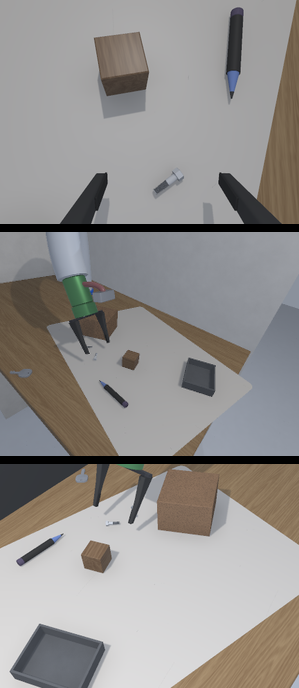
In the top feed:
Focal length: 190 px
<question>Is the target, the cube, left or right of where the fingers are? Answer in a sentence.</question>
<answer>It's left for the cube.</answer>
<question>Tell me how much farther the gripper must advance to line up with the cube. Give it in centimeters. Tell me briefly.</question>
<answer>Around 3.5 cm forward.</answer>
<question>Which direction, left or right, aligns the end effector with the marker? Tell me briefly.</question>
<answer>From what I can see, right.</answer>
<question>How far does the TCP still need to travel forward to reach the level of the marker (centimeters)? Tell me briefly.</question>
<answer>About 8.3 cm along the axis.</answer>
<question>Estimate the sideways and vertical offset of the bolt from the gripper's line of sight. Give it in centimeters. Answer in a sentence.</question>
<answer>Adjust 0.8 cm right and 1.6 cm down.</answer>
<question>wrist camera vertical offset from the tool axis to the marker
Give it in centimeters. Tell me briefly.</question>
<answer>Looks like 9.4 cm up.</answer>
